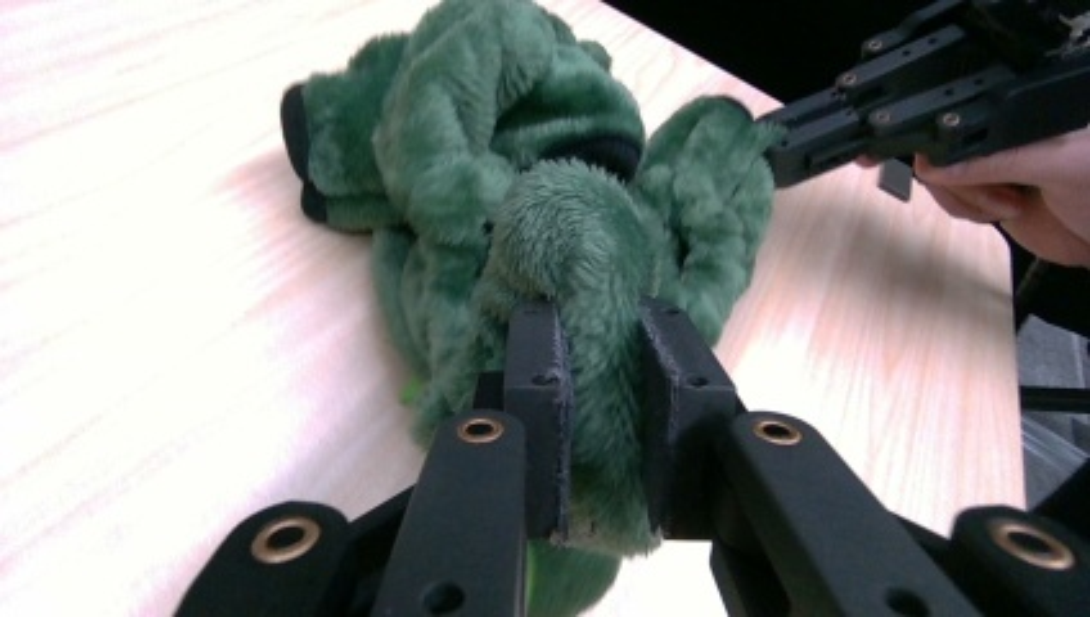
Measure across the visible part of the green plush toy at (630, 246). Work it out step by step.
Real size: about 14.8 cm
Edges: (406, 358), (770, 177)
Apparent size = sqrt((770 - 406)^2 + (358 - 177)^2) = 407 px
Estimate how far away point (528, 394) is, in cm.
7.7
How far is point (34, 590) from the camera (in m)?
0.132
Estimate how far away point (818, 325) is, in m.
0.267
